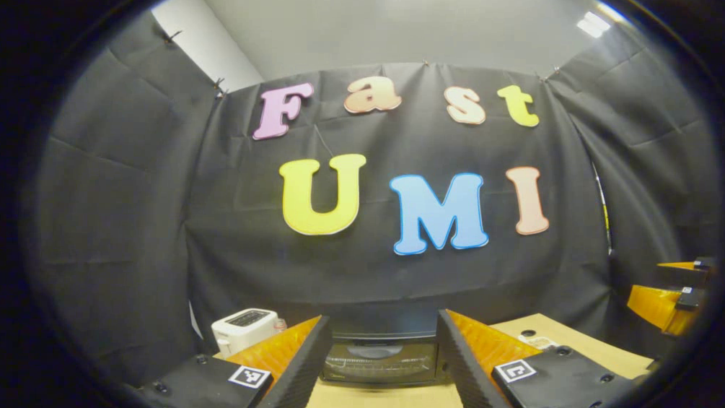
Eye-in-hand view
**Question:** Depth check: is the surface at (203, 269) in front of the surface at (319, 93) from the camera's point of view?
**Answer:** yes

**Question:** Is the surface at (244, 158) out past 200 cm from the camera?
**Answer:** no

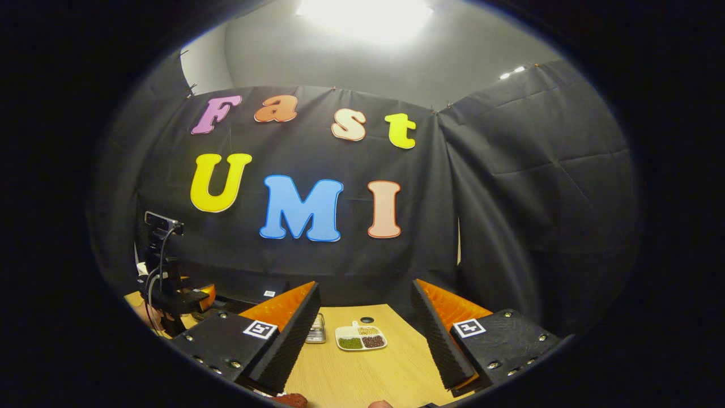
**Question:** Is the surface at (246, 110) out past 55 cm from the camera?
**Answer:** yes

